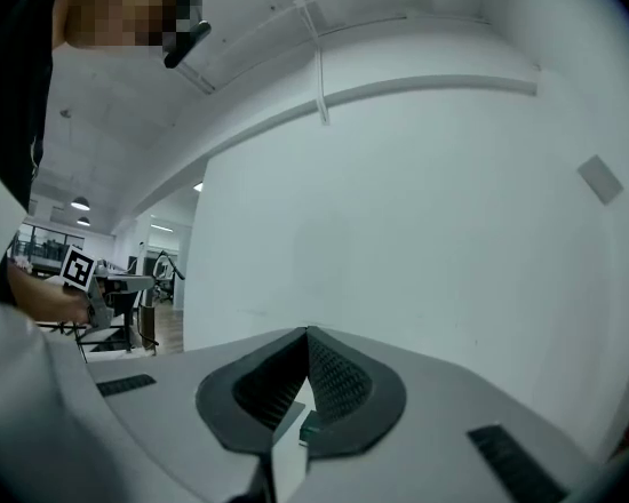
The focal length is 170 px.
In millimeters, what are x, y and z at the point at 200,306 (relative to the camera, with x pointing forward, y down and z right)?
(931, 353, -703)

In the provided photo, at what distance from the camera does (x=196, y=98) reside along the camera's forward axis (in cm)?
168.4

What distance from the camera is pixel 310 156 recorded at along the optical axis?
2.499 ft

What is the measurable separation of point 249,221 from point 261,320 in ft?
1.628

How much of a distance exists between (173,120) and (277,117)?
2898 mm

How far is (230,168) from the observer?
3.346ft

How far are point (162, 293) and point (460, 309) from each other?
6.453m

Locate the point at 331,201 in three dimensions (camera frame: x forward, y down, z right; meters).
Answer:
(0.683, -0.202, 0.068)

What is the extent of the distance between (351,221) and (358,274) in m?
0.201

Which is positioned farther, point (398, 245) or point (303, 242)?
point (303, 242)

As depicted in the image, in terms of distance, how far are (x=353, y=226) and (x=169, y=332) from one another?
3626 mm

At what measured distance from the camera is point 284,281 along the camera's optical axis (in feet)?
2.348

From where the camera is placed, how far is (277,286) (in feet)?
2.383

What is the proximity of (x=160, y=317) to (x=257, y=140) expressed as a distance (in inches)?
172.60

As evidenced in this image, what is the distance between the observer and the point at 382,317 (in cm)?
54.2

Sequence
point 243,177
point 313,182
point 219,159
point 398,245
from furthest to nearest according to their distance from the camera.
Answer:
point 219,159 → point 243,177 → point 313,182 → point 398,245

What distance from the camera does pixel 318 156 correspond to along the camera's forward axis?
0.744m

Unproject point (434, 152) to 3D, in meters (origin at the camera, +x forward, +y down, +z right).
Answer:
(0.534, -0.375, 0.466)

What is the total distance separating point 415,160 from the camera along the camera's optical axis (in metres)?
0.562

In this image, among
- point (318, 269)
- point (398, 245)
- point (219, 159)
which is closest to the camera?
point (398, 245)

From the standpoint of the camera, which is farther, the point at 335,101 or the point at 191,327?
the point at 191,327

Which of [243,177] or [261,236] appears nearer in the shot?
[261,236]

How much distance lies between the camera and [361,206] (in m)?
0.628
